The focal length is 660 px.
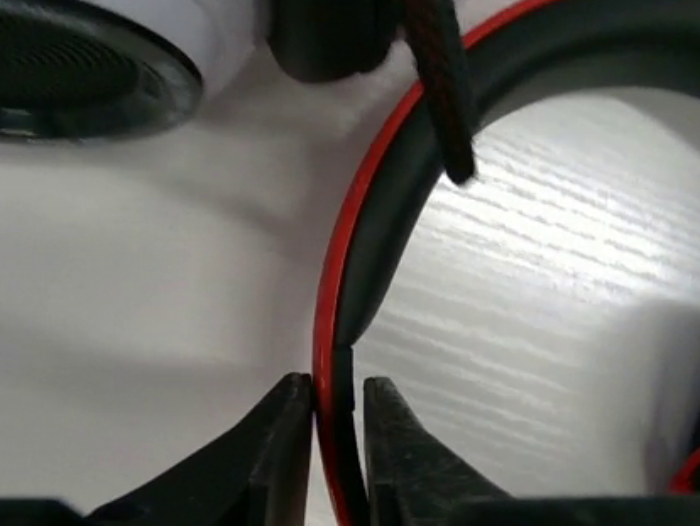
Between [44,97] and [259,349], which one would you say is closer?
[44,97]

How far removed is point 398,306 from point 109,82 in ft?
0.305

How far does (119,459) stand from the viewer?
0.557 ft

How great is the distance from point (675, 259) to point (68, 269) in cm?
16.6

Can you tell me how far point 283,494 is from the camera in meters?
0.091

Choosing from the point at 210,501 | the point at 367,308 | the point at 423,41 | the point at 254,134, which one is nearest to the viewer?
the point at 210,501

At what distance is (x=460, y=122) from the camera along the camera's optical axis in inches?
4.20

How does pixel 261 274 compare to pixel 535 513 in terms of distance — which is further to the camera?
pixel 261 274

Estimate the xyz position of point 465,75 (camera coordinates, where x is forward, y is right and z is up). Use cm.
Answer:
(11.0, 1.9, 3.0)

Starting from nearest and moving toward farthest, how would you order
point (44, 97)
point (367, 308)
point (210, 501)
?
point (210, 501)
point (44, 97)
point (367, 308)

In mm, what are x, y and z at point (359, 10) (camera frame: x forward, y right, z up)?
(111, 2, 41)

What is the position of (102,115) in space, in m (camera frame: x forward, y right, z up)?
(0.131, -0.048, 0.028)

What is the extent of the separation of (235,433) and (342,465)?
40mm

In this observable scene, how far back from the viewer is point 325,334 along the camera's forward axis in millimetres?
140

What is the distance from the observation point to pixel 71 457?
0.552 ft

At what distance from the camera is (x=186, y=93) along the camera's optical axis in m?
0.118

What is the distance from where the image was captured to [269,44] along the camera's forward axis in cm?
13.0

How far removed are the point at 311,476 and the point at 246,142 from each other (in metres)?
0.090

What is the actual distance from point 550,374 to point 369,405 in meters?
0.084

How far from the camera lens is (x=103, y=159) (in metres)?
0.167

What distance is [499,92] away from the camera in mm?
151

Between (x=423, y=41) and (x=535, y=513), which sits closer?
(x=535, y=513)

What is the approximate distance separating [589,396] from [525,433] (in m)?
0.022
